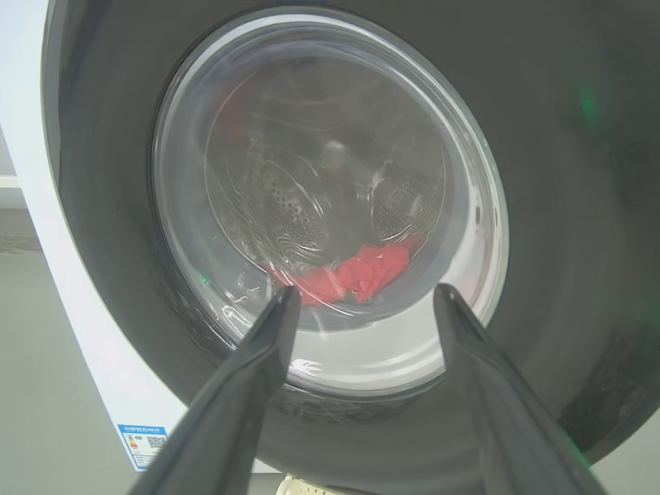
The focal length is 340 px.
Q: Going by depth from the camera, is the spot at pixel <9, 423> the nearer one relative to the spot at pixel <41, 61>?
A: No.
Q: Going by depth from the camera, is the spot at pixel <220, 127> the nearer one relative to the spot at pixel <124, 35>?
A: No.
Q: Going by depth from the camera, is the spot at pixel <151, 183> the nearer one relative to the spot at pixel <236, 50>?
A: No.
